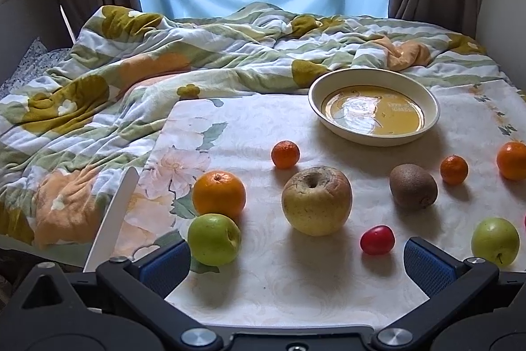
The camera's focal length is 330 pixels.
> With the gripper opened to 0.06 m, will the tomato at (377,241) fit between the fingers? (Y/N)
Y.
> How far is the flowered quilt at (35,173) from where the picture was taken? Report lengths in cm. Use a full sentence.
The flowered quilt at (35,173) sits 68 cm from the camera.
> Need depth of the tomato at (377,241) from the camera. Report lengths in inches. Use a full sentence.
The range from the camera to the tomato at (377,241) is 12 in.
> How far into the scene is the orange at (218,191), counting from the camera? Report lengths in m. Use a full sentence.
Relative to the camera, the orange at (218,191) sits at a depth of 0.34 m.
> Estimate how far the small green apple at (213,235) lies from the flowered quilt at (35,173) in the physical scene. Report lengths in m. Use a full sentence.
Taking depth into account, the flowered quilt at (35,173) and the small green apple at (213,235) are 0.72 m apart.
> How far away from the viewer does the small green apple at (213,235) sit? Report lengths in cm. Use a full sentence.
The small green apple at (213,235) sits 29 cm from the camera.
